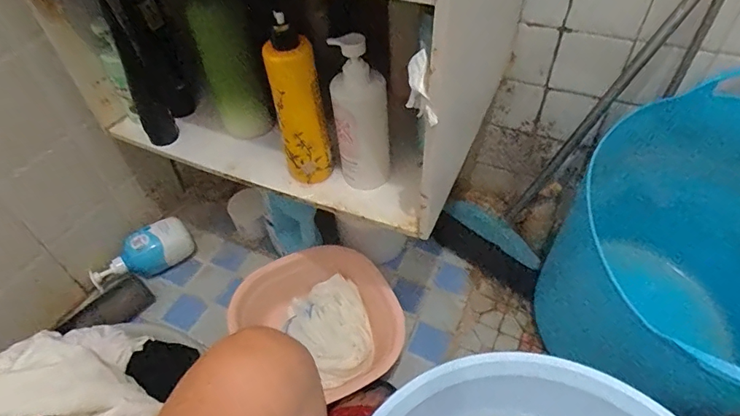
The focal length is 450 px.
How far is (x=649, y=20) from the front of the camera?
70.3cm

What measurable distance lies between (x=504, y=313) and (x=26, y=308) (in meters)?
0.871

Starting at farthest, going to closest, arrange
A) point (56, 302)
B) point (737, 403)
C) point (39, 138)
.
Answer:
point (56, 302) → point (39, 138) → point (737, 403)

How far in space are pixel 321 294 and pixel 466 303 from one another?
0.951ft

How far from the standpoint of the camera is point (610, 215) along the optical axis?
35.21 inches

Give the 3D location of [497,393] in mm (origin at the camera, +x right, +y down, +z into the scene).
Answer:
(151, 219, 538)

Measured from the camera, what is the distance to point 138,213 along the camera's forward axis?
0.955 m

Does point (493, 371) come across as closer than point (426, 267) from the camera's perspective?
Yes

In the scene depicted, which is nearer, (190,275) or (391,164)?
(391,164)

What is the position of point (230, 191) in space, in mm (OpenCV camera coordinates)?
(-336, -38, 1075)

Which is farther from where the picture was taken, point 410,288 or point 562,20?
point 410,288

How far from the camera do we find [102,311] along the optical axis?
33.77 inches

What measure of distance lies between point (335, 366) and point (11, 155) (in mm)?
624

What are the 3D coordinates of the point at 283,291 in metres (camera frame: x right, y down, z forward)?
(-0.165, 0.161, 0.862)

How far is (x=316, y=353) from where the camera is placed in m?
0.764

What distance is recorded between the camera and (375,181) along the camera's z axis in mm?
621

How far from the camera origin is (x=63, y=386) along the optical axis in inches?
19.71

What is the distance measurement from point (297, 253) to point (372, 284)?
0.500 ft

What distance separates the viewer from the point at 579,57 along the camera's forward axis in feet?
2.589

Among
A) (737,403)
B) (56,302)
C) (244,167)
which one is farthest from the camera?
(56,302)

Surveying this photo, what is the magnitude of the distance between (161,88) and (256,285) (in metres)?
0.390

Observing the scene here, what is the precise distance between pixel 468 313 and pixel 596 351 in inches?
10.60

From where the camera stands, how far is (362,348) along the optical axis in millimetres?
778
